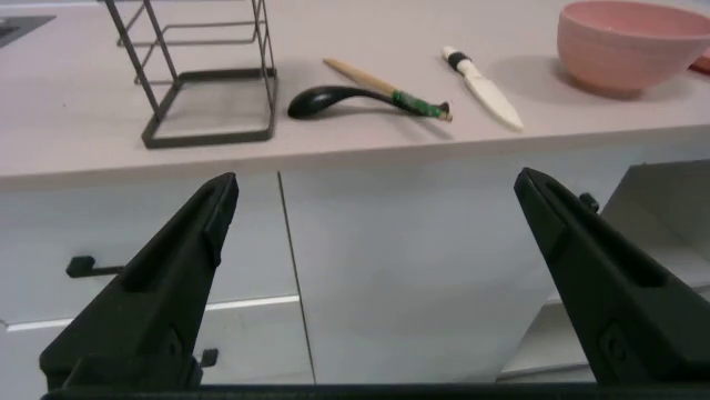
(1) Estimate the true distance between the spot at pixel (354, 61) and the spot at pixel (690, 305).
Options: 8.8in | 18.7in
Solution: 18.7in
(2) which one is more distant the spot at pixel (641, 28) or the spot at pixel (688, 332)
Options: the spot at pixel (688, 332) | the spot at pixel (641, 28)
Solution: the spot at pixel (641, 28)
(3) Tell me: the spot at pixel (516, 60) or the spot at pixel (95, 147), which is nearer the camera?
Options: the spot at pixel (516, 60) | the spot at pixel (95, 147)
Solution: the spot at pixel (95, 147)
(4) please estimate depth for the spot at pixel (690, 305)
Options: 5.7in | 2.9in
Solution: 2.9in
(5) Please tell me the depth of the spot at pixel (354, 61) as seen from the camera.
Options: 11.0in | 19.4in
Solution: 19.4in
